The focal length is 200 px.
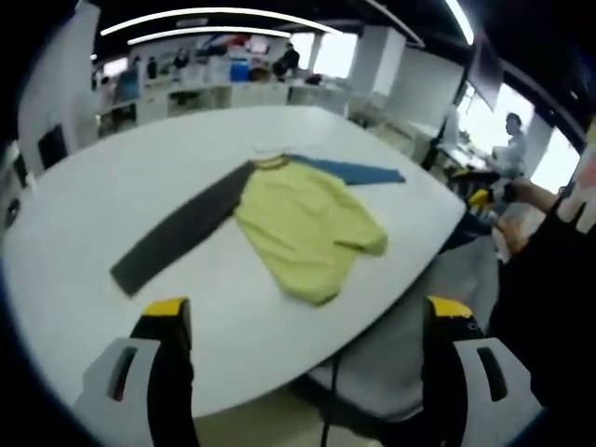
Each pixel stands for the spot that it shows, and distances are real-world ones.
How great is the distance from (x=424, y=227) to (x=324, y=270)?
35.8cm

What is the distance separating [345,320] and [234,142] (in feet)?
2.128

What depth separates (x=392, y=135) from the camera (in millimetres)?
3846

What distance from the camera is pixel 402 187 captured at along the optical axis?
647mm

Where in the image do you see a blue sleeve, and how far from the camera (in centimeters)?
(358, 170), 65.5 centimeters

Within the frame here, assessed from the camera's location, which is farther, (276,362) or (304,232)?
(304,232)

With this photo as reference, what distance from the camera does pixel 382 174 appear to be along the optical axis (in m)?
0.678

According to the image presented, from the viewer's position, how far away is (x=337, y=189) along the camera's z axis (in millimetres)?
527

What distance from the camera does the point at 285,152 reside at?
2.137 ft

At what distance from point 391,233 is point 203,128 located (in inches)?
31.79

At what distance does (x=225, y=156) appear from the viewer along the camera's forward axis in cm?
56.5

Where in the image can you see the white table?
(84, 214)

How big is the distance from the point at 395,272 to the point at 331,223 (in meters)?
0.178

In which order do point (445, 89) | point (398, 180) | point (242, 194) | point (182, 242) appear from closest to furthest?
point (182, 242)
point (242, 194)
point (398, 180)
point (445, 89)

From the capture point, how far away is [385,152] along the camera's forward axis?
873 mm

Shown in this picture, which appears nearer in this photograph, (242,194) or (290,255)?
(290,255)

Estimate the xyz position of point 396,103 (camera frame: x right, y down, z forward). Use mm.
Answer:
(2353, -2948, 4108)

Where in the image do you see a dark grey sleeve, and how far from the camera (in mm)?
(177,237), 325 mm

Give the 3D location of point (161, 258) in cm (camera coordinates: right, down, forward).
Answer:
(-26.1, 7.4, 28.6)

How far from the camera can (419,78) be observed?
330.7 centimetres
